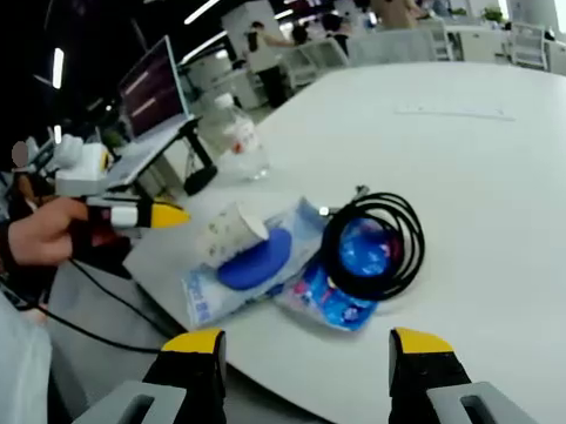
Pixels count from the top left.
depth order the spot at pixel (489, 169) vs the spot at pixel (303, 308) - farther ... The spot at pixel (489, 169).
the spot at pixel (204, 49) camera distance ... 408 cm.
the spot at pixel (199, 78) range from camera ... 416 cm.
